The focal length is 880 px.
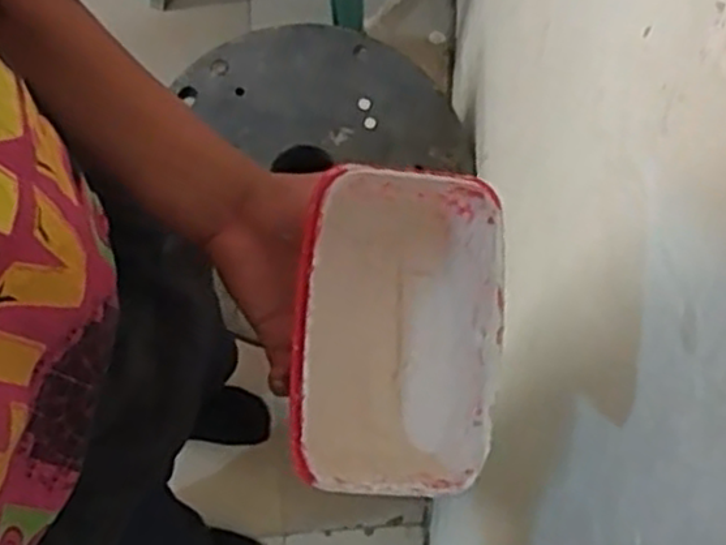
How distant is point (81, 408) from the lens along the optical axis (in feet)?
1.452

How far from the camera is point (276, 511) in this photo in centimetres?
148.4

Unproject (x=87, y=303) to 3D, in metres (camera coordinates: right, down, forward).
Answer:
(-0.134, 0.015, 0.423)

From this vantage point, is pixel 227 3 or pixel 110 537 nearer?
pixel 110 537

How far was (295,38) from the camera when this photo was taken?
1.314m

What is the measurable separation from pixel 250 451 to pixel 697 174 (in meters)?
1.109

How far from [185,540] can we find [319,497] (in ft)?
0.777

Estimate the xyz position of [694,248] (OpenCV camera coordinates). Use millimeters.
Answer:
(188, -14, 510)

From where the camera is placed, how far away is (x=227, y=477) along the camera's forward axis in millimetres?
1477

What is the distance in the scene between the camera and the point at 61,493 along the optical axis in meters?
0.448

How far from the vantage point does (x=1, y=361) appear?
0.371 metres

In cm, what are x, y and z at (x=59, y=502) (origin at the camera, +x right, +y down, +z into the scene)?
(-15.7, 11.9, 44.8)

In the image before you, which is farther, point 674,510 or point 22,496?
point 674,510

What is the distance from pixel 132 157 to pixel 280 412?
1092 mm

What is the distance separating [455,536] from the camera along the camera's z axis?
145.6 centimetres

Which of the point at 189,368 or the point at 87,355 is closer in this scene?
the point at 87,355

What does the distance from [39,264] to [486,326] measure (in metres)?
0.217

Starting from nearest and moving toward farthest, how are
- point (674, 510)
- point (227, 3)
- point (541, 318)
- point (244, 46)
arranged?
point (674, 510) → point (541, 318) → point (244, 46) → point (227, 3)

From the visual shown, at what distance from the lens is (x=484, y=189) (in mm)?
439

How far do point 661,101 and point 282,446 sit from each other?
1.044 metres

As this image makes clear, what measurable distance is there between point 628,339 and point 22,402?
403 mm

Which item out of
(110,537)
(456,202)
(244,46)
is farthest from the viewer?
(244,46)

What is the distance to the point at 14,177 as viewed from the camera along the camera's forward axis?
0.343 metres
